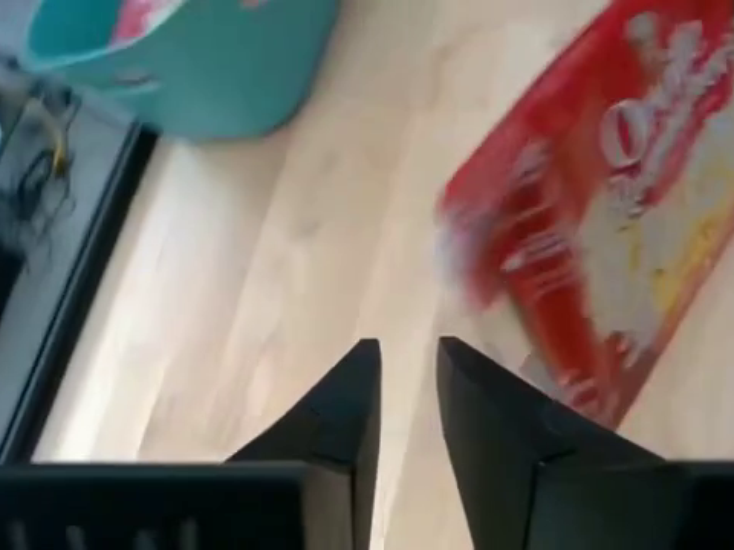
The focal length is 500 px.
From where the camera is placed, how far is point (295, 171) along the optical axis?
0.35m

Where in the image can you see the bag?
(635, 199)

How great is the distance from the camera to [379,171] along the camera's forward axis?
31.7cm

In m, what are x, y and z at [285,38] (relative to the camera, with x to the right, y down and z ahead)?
(-0.055, -0.157, 0.330)

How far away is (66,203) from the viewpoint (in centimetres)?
214.5

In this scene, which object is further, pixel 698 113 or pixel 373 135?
pixel 373 135

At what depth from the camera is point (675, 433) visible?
20.2cm

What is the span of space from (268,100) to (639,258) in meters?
0.27

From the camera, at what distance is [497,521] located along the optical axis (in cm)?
7.1

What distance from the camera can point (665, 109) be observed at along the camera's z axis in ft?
0.50

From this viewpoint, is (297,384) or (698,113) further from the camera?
(297,384)

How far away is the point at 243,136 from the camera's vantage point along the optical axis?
39.2 centimetres

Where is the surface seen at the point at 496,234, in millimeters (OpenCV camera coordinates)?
(33, -10, 126)

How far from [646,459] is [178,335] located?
341 mm

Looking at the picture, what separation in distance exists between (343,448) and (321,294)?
0.25 m

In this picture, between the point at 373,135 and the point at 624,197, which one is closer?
the point at 624,197

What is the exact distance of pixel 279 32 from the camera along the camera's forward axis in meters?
0.32

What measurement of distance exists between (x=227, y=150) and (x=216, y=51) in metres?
0.11
